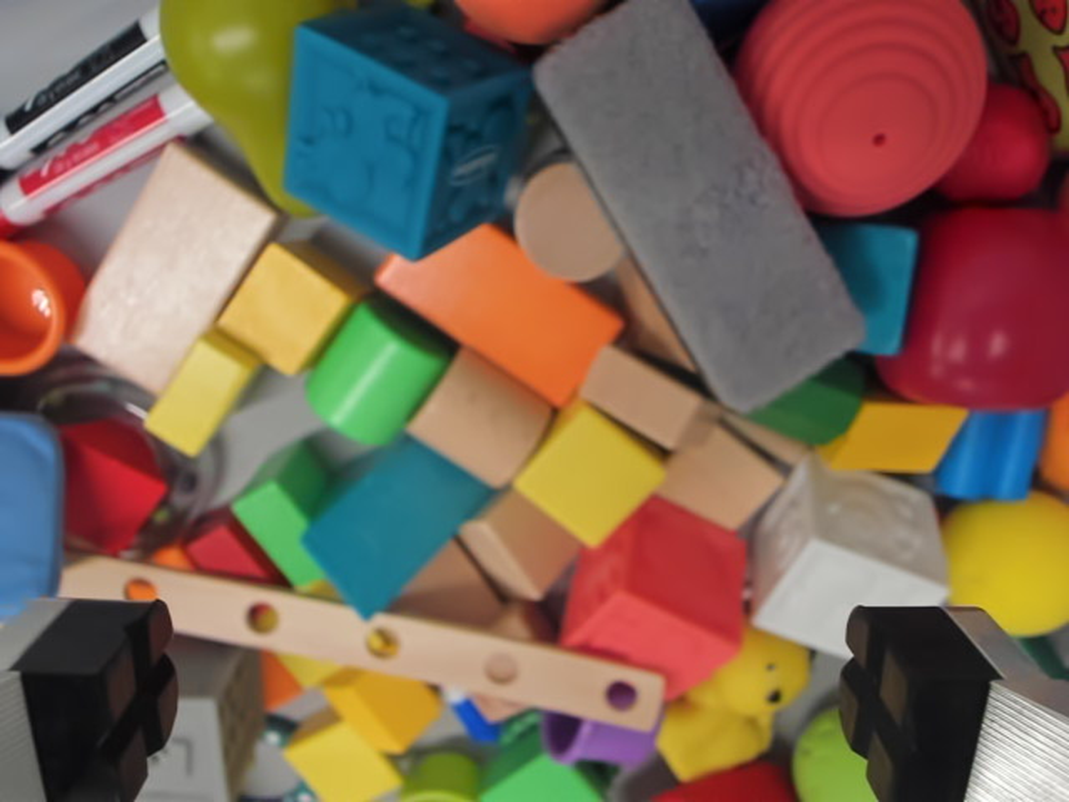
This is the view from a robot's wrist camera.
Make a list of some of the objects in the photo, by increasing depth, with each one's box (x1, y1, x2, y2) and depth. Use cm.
1. blue textured cube: [286, 7, 531, 259]; 25.0 cm
2. gray felt eraser: [534, 0, 865, 411]; 26.0 cm
3. green plastic pear: [160, 0, 356, 216]; 26.4 cm
4. blue textured cube: [818, 224, 919, 356]; 29.0 cm
5. white textured cube: [752, 456, 947, 658]; 31.5 cm
6. orange wooden block: [580, 346, 707, 449]; 31.5 cm
7. yellow wooden block: [145, 329, 261, 456]; 31.6 cm
8. yellow wooden block: [217, 242, 367, 374]; 31.6 cm
9. yellow wooden block: [818, 396, 969, 475]; 32.7 cm
10. orange wooden block: [408, 349, 553, 488]; 32.7 cm
11. teal wooden block: [232, 441, 331, 586]; 33.1 cm
12. yellow wooden block: [514, 401, 665, 548]; 33.1 cm
13. blue textured cube: [935, 411, 1047, 501]; 33.2 cm
14. orange wooden block: [376, 226, 623, 406]; 33.3 cm
15. blue textured cube: [302, 438, 491, 618]; 34.2 cm
16. wooden strip with holes: [60, 555, 663, 728]; 34.5 cm
17. orange wooden block: [461, 490, 581, 602]; 36.4 cm
18. yellow wooden block: [322, 668, 443, 755]; 37.5 cm
19. yellow wooden block: [284, 708, 403, 802]; 40.0 cm

